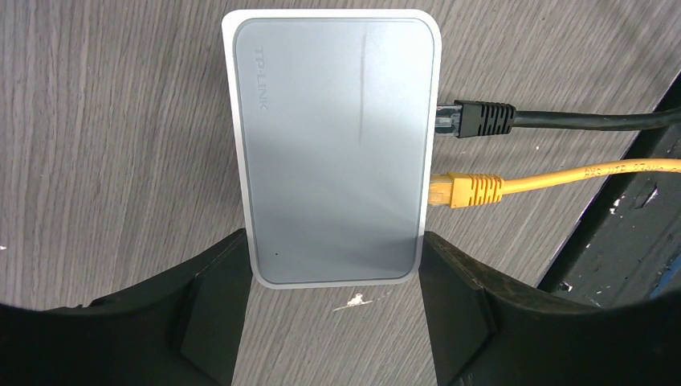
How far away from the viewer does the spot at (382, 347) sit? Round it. 22 centimetres
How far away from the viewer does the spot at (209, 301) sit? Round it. 10 centimetres
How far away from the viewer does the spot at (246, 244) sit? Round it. 13 centimetres
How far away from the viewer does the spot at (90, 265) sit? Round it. 18 centimetres
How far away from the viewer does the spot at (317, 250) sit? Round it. 14 centimetres
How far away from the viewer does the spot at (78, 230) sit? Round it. 18 centimetres
